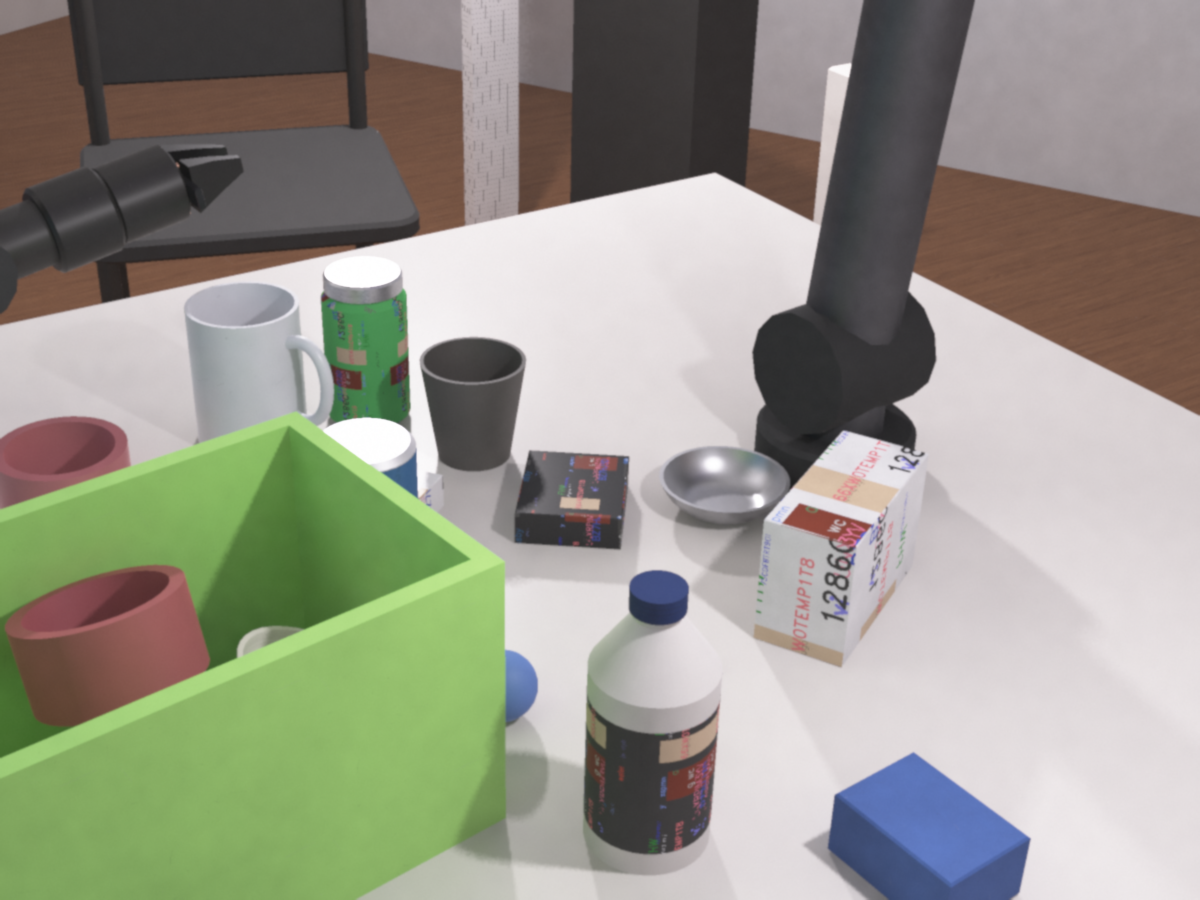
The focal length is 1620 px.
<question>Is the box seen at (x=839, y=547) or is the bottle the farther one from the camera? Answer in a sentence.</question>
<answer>My answer is the box.</answer>
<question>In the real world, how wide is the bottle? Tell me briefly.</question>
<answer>Maybe 0.068 m.</answer>
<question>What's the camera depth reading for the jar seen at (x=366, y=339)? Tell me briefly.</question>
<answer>About 1.223 m from the camera.</answer>
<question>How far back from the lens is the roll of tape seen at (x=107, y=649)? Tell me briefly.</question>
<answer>Around 0.793 m.</answer>
